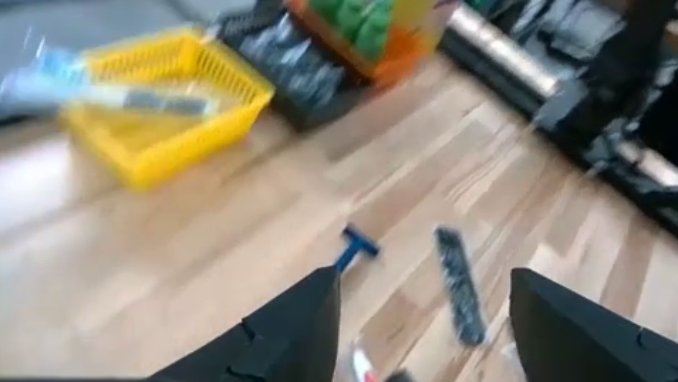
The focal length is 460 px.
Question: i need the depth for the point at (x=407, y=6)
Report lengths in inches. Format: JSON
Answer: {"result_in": 23.8}

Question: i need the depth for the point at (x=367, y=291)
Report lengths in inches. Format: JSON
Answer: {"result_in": 16.0}

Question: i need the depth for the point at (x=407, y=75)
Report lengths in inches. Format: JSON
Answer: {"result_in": 25.5}

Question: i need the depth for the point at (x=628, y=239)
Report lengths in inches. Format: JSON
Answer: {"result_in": 22.7}

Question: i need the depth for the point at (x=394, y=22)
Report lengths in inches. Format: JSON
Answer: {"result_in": 24.5}

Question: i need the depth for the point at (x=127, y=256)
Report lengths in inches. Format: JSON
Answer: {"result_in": 14.3}

